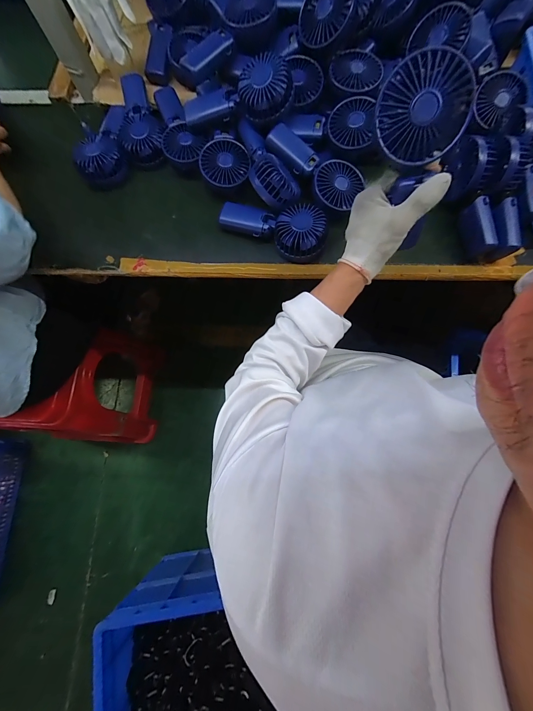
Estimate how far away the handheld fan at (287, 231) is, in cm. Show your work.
Opposite edges: (219, 224), (327, 225)
Physical span ≈ 18.1 cm
Span in pixels = √((327 − 219)² + (225 − 224)²) = 108 px
Focal length ≈ 270 px
Distance = focal length × physical span ÷ span in pixels = 270 × 18.1 ÷ 108 = 45.2 cm
